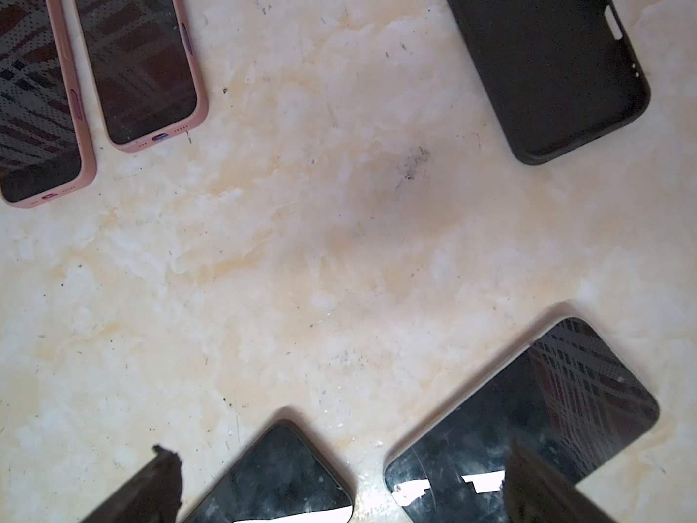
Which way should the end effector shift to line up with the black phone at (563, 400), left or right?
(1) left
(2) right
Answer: 2
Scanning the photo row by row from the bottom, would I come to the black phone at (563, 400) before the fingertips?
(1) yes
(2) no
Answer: 2
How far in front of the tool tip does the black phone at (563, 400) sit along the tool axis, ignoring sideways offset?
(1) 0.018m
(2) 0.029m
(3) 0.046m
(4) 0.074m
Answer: 4
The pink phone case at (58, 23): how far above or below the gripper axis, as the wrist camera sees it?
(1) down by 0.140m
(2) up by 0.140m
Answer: 2
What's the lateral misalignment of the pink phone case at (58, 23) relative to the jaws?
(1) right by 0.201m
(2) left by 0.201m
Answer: 2
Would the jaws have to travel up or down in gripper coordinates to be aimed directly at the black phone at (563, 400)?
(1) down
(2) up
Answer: 1
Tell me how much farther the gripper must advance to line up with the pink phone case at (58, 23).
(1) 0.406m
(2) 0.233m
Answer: 2
